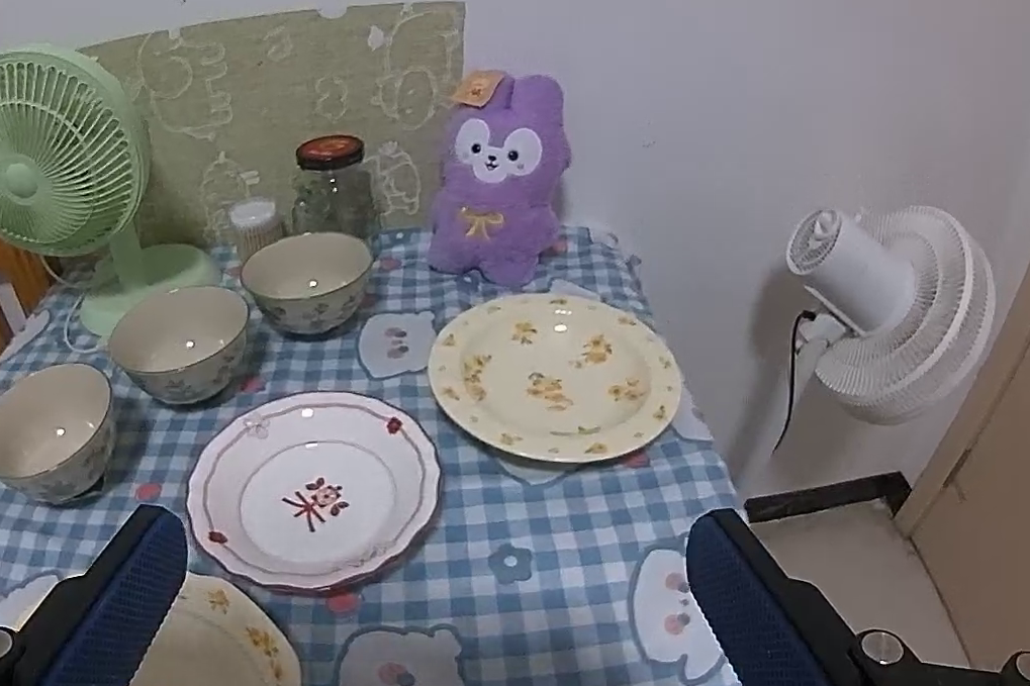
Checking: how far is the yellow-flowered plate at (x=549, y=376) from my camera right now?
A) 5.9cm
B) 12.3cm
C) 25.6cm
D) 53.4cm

D

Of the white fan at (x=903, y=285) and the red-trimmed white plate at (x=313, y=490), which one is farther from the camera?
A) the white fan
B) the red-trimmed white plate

A

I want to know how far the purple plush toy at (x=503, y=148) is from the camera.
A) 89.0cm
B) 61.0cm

B

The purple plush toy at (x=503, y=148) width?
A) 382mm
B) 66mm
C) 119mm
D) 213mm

C

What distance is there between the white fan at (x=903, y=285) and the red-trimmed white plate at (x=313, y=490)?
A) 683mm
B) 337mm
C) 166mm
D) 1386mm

A

